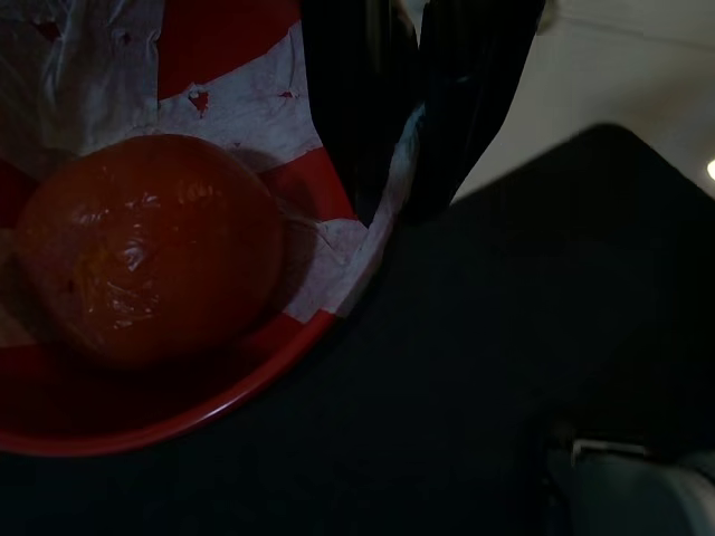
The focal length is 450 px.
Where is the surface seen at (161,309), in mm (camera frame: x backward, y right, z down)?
(-101, -44, 11)

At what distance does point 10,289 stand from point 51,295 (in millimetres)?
17

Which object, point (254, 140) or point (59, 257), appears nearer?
point (59, 257)

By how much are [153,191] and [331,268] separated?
0.146ft

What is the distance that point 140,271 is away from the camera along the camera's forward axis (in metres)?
0.097

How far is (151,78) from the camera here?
0.155 metres

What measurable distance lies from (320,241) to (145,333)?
0.156 feet

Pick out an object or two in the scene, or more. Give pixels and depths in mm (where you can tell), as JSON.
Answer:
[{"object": "round red-orange fruit", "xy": [146, 261], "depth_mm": 96}, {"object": "black mat", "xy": [503, 336]}]

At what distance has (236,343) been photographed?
11.6 cm

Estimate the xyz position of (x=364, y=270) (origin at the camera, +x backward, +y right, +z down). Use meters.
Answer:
(-0.074, 0.001, 0.001)

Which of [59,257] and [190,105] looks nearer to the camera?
[59,257]

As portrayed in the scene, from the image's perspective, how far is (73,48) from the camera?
0.487 ft

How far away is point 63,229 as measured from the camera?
4.05 inches

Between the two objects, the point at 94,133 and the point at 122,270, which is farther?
the point at 94,133

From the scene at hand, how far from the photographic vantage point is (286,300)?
11.7 centimetres

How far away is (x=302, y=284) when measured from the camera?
0.388 ft

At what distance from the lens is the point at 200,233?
0.101 m
